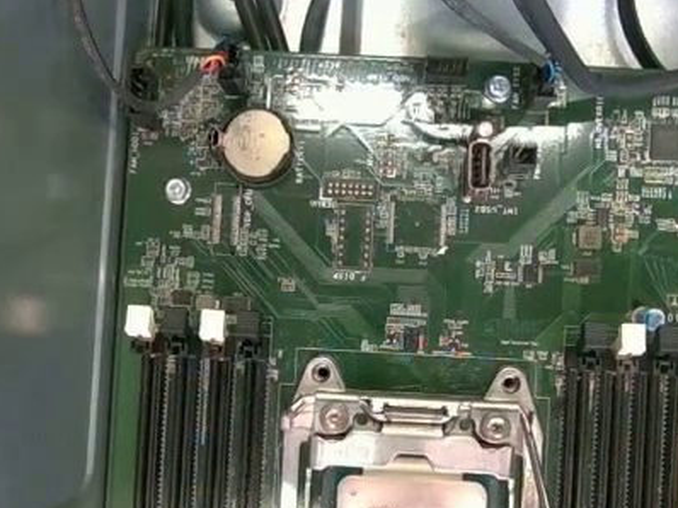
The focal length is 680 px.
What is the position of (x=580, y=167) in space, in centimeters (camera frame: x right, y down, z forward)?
(7.2, -2.6, 20.2)

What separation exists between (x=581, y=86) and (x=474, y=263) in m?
0.057

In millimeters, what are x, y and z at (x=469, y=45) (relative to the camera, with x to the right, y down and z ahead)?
(42, -66, 221)

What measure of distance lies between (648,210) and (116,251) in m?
0.159

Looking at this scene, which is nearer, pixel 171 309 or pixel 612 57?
pixel 171 309

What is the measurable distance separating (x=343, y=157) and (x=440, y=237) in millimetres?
38

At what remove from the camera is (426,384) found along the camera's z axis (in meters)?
0.196

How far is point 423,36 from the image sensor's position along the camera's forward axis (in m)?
0.223

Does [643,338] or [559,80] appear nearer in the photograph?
[643,338]

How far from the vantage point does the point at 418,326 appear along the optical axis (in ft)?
0.651

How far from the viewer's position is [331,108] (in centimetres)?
20.9

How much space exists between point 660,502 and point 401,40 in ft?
0.532

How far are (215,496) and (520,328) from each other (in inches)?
4.03

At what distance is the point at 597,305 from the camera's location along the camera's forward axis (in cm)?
19.6

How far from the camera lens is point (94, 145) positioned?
0.635ft

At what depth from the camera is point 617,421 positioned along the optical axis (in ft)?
0.617

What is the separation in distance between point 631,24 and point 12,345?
19.5 cm

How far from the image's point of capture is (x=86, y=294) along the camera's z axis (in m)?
0.190

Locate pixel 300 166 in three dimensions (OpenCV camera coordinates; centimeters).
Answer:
(-1.1, -2.6, 20.7)

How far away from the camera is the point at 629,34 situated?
210 millimetres
